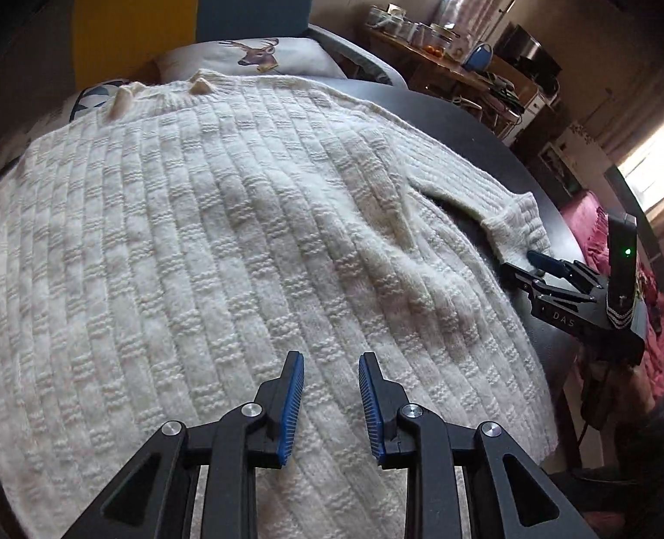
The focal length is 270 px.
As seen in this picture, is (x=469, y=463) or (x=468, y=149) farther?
(x=468, y=149)

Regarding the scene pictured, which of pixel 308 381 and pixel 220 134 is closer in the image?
pixel 308 381

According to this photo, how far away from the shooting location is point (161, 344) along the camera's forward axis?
0.365 feet

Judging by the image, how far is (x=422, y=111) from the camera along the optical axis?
0.393 metres

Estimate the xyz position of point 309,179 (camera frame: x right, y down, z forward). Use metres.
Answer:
(-0.016, -0.066, 0.188)

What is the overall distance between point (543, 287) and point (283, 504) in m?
0.244

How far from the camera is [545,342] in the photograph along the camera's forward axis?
206mm

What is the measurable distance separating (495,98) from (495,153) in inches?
46.75

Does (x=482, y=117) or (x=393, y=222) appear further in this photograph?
(x=482, y=117)

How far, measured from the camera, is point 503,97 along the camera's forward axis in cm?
111.2

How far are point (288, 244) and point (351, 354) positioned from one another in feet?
0.237

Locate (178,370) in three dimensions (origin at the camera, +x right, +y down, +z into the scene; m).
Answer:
(-0.075, 0.048, 0.108)

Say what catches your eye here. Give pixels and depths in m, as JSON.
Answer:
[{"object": "cream knit sweater", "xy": [243, 228], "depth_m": 0.156}]

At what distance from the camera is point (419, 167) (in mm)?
262

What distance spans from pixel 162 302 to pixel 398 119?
1.093ft

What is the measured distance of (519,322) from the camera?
0.626 feet

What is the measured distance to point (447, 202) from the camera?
248 millimetres

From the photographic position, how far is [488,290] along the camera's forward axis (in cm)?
19.1
